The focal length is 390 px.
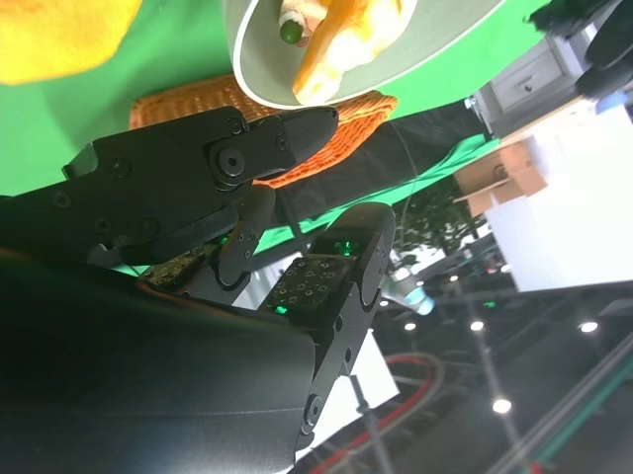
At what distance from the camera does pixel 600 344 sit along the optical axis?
4317 millimetres

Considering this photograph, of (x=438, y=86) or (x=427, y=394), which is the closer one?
(x=438, y=86)

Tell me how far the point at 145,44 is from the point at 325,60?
0.524 ft

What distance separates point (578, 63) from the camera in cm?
190.5

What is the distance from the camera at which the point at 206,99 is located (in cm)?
36.1

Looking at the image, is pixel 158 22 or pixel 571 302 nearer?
pixel 158 22

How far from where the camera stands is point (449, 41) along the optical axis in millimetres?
297

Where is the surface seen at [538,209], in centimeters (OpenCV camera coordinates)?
(152.3, -18.3, 268.0)

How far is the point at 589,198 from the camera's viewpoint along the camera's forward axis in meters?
2.390

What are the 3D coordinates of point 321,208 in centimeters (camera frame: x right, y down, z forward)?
(0.2, -7.5, 106.5)

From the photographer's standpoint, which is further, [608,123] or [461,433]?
[461,433]

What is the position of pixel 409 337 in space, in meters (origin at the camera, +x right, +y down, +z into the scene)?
(1.465, 1.676, 6.346)

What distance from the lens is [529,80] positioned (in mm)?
2099

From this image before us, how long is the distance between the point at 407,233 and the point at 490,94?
3125 millimetres

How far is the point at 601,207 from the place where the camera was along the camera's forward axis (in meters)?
2.354

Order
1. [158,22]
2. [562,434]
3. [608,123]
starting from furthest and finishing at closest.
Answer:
[562,434] > [608,123] > [158,22]

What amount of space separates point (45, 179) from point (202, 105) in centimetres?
19.6

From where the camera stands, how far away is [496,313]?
6.291 m

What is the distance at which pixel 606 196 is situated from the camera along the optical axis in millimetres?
2312

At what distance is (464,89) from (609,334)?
4937 millimetres

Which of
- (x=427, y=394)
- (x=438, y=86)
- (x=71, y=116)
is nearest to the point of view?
(x=71, y=116)

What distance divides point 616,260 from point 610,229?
0.207 m
